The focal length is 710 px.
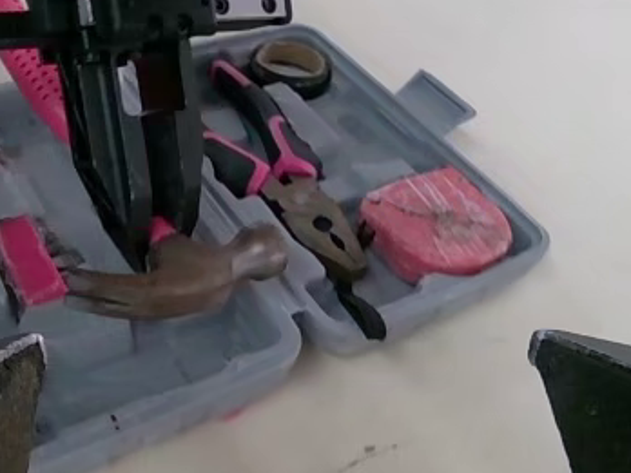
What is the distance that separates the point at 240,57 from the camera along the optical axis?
38.4 centimetres

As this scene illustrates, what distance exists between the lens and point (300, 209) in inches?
11.82

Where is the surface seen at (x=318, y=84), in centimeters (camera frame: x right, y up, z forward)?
(0.1, 7.8, 37.9)

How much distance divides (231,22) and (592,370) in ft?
0.591

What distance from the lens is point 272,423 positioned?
0.243 meters

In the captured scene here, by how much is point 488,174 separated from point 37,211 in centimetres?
22.4

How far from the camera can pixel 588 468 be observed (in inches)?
3.57

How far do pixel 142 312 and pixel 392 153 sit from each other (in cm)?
17.5

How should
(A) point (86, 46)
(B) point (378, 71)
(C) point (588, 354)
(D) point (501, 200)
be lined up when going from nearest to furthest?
1. (C) point (588, 354)
2. (A) point (86, 46)
3. (D) point (501, 200)
4. (B) point (378, 71)

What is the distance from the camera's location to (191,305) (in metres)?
0.229

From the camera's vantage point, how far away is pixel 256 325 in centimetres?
25.6

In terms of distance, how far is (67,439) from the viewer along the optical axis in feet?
0.677

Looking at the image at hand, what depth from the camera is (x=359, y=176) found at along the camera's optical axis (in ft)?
1.081

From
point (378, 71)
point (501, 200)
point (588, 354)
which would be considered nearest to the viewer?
point (588, 354)

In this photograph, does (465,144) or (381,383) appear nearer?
(381,383)

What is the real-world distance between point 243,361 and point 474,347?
0.325 feet

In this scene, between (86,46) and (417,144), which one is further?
(417,144)

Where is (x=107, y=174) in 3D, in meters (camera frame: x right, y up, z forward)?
(-0.066, 0.020, 0.220)

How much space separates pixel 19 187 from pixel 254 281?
11.0cm

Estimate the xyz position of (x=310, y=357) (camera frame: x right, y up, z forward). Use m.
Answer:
(-0.002, -0.046, 0.266)

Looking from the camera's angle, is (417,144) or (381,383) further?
(417,144)

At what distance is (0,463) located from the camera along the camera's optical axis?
7.8 centimetres

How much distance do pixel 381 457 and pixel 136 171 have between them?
0.418 feet
